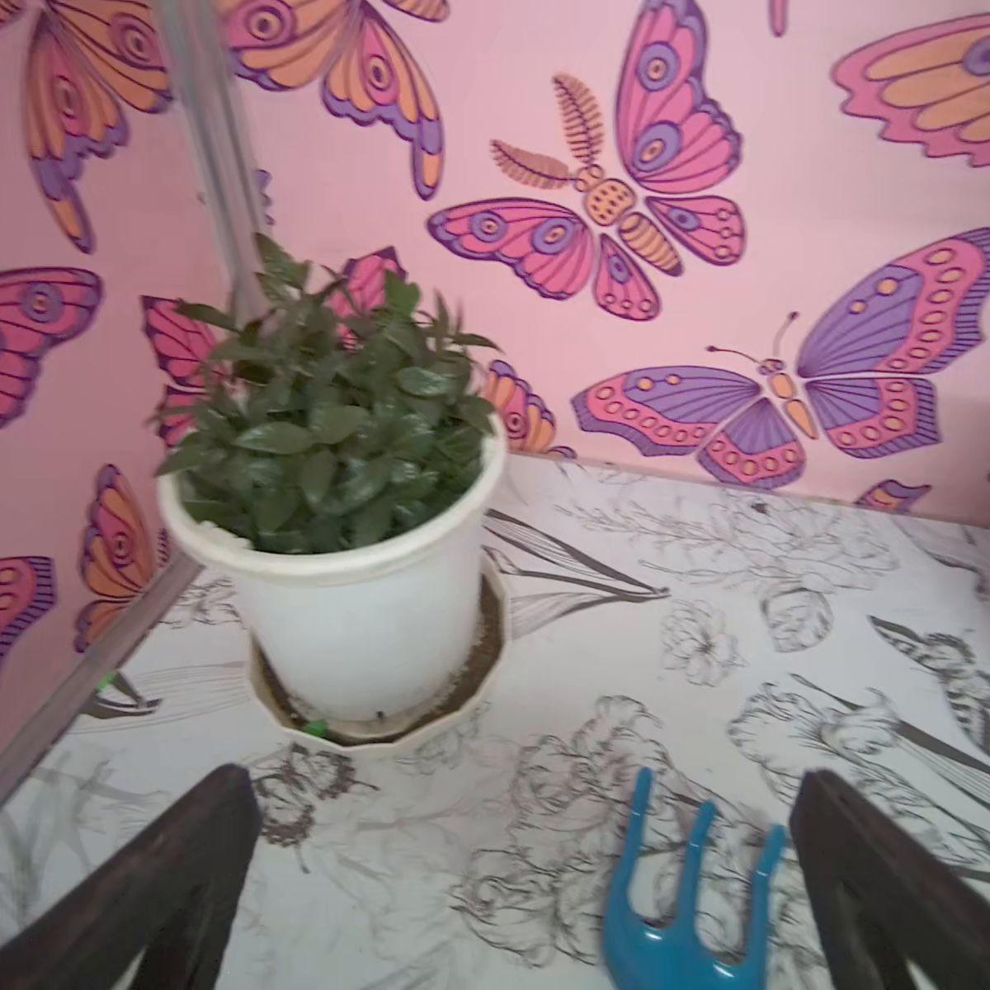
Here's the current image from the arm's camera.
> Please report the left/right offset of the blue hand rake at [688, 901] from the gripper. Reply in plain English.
The left/right displacement of the blue hand rake at [688, 901] relative to the tool tip is 7.6 centimeters to the right.
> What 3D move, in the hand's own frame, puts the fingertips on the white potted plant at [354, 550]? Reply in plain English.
The fingertips will meet the white potted plant at [354, 550] after a gripper-frame move of 7.1 centimeters to the left, 3.7 centimeters down and 13.0 centimeters forward.
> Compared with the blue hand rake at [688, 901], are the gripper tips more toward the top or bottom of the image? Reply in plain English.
The gripper tips are closer to the top edge than the blue hand rake at [688, 901].
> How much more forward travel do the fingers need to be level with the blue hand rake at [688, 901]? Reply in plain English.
In the gripper's forward direction, the gap from the tips to the blue hand rake at [688, 901] measures 8.9 centimeters.
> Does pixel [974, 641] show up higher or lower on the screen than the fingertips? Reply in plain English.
Pixel [974, 641] is higher in the picture.
